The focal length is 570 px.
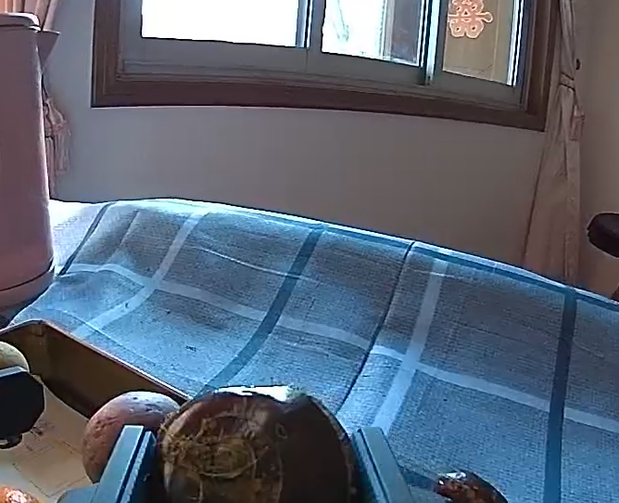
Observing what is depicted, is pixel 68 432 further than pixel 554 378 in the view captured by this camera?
No

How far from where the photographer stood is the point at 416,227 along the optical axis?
1898 mm

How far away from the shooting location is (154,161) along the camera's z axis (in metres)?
1.243

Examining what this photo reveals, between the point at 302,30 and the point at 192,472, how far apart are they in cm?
153.0

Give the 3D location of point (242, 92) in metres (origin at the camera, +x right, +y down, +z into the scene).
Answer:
(-0.156, -0.385, 1.335)

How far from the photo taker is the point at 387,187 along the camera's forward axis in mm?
1749

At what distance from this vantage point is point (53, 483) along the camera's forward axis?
0.757 ft

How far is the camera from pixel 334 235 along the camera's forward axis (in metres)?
0.458

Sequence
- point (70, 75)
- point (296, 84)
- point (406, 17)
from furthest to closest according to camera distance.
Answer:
point (406, 17) → point (296, 84) → point (70, 75)

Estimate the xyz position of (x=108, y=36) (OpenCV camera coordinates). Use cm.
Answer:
(-41.2, -46.2, 109.4)

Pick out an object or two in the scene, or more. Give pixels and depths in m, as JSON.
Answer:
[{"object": "dark chestnut-like fruit", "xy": [256, 495], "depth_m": 0.093}]

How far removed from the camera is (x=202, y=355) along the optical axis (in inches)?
14.43

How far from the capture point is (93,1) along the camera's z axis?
104.3 centimetres

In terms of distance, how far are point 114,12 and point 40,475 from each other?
108.7 centimetres

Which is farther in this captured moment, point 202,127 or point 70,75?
point 202,127

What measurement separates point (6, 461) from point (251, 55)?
1294 millimetres

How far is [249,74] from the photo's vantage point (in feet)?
4.508

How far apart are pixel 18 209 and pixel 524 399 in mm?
394
